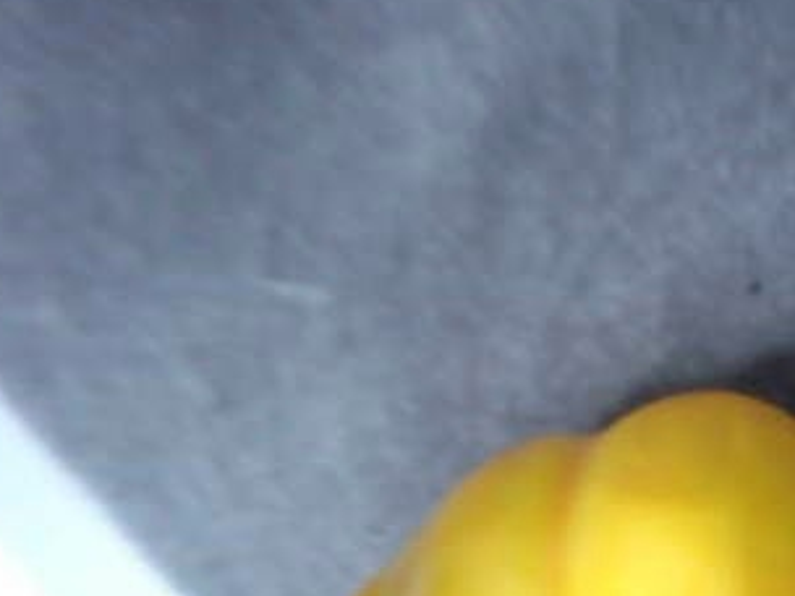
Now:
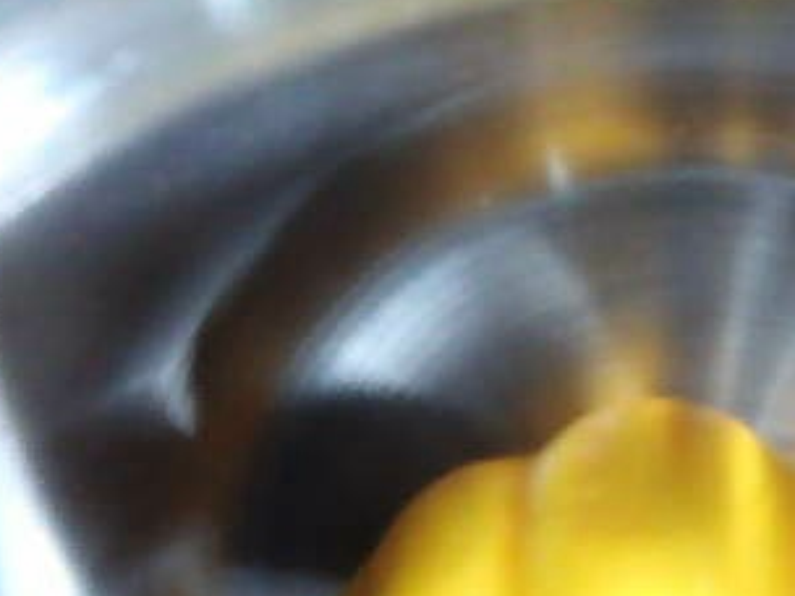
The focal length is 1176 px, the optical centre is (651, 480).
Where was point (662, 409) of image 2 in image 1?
moved
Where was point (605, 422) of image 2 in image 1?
moved
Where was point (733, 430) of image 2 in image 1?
moved
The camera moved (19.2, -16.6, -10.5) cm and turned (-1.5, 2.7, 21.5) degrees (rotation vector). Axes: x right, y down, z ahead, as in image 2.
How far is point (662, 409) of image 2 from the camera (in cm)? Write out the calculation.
In image 1: it moved, so can't triangulate
Estimated depth ≈ 10.4 cm
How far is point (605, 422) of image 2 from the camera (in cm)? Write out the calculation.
In image 1: it moved, so can't triangulate
Estimated depth ≈ 10.4 cm
